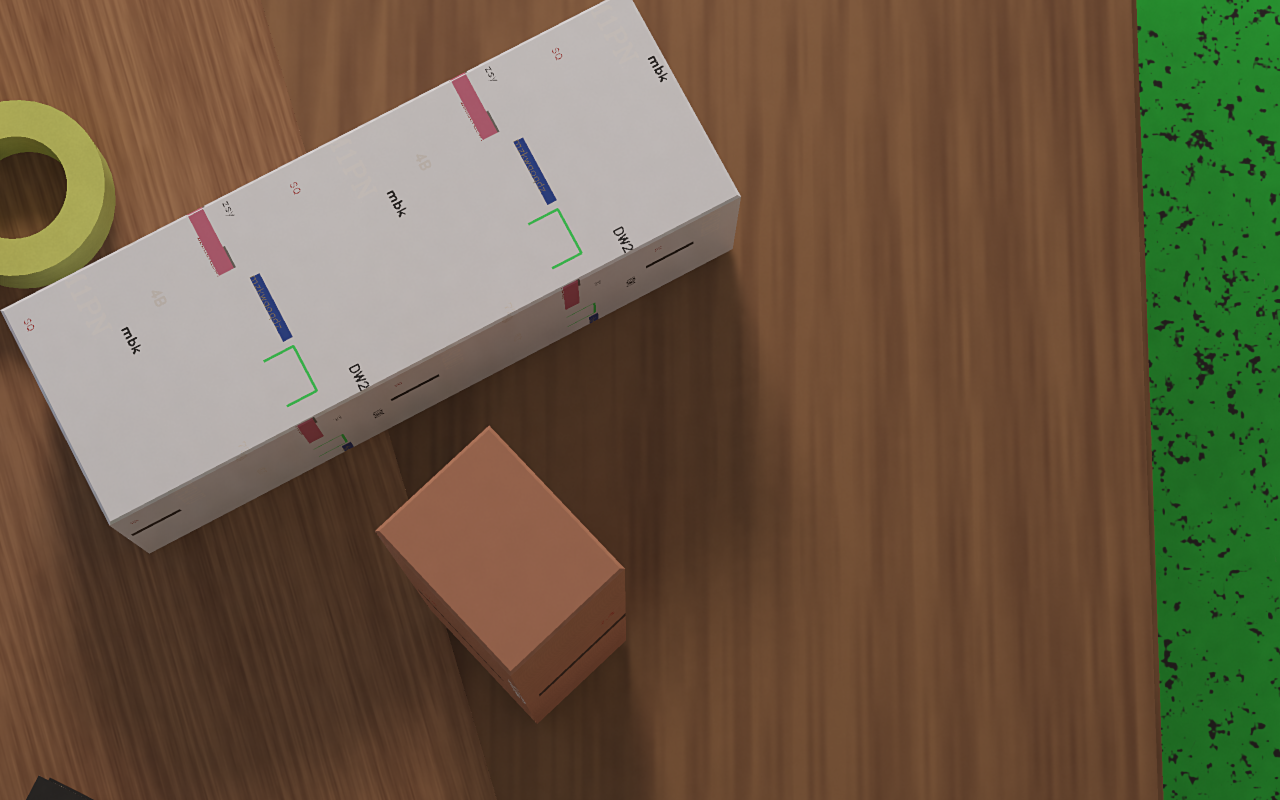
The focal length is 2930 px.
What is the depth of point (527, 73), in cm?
84.1
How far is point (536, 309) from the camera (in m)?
0.839
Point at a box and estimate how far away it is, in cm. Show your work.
Position in the image: (377, 275)
Edges: (65, 436), (693, 111)
Span in pixels = sqrt((693 - 65)^2 + (436 - 111)^2) = 707 px
Physical span: about 20.1 cm
Distance = focal length * physical span / span in pixels = 2930 * 20.1 / 707 = 83.3 cm
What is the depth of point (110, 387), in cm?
82.5
